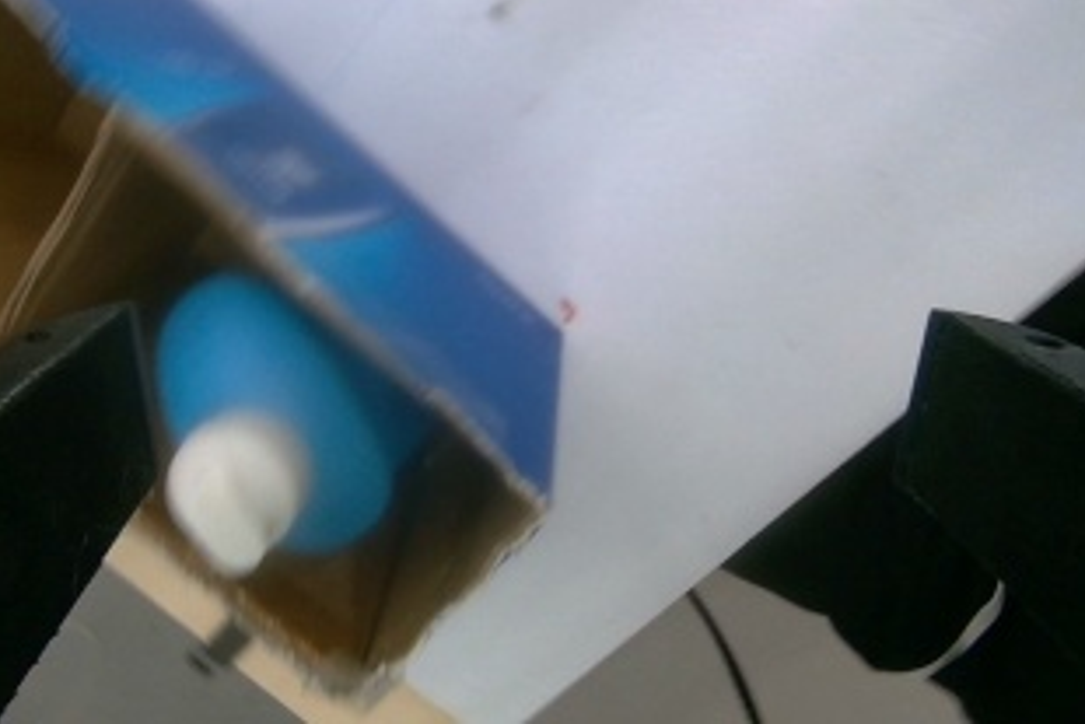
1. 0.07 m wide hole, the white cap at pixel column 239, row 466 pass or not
Yep
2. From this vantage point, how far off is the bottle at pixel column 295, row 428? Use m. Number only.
0.191
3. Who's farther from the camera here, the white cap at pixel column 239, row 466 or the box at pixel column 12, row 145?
box
